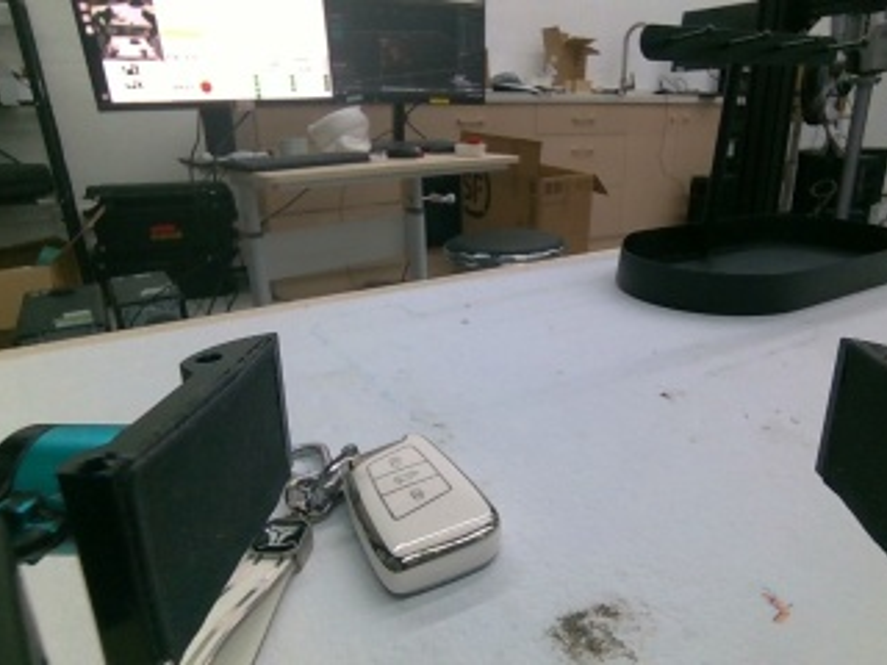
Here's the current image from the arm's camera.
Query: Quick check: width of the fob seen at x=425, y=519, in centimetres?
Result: That'd be about 3.8 cm.
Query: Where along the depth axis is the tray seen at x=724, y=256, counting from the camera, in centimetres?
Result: 58.2 cm.
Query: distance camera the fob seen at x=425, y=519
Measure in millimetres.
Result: That's 187 mm.
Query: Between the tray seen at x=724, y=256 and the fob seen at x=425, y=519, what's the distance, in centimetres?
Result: My estimate is 48.3 cm.
